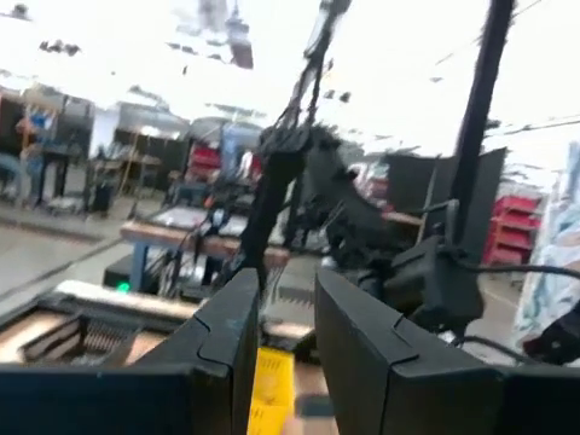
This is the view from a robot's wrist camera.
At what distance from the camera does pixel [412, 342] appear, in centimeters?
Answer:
It's 6.6 centimeters away.
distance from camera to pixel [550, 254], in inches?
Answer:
90.6 inches.
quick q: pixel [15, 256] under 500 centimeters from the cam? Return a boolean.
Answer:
True
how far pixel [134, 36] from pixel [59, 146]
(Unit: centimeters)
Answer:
The distance is about 184.5 centimeters.
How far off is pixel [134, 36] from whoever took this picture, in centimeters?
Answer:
Somewhere near 508.8 centimeters.
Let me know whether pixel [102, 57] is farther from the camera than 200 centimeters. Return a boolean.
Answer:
True
